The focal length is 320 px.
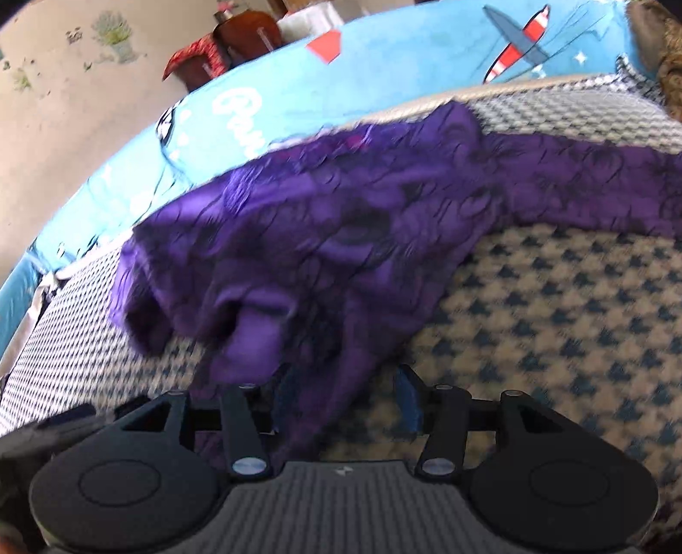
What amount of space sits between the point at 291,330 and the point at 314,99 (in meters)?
0.412

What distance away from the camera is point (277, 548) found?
0.034m

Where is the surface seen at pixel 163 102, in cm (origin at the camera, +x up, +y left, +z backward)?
(104.9, 103.9, -148.2)

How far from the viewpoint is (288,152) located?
0.342m

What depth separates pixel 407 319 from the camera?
18.5cm

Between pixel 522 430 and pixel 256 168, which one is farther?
pixel 256 168

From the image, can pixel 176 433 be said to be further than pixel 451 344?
No

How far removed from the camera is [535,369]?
5.46 inches

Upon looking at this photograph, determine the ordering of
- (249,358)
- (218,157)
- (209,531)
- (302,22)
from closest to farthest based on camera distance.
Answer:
(209,531) → (249,358) → (218,157) → (302,22)

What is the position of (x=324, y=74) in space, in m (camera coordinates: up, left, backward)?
(0.310, 0.025, -0.421)

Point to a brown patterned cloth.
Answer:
(673, 61)

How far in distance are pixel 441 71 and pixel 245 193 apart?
345mm

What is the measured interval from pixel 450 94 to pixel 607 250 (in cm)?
34.5

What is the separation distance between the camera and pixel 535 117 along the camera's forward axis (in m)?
0.294

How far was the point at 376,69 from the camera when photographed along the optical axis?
0.407 metres

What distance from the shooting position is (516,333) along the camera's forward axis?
15.8 centimetres

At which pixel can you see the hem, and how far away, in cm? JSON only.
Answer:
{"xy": [323, 385], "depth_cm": 16.8}

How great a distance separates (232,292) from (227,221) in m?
0.152

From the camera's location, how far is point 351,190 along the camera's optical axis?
0.825 feet
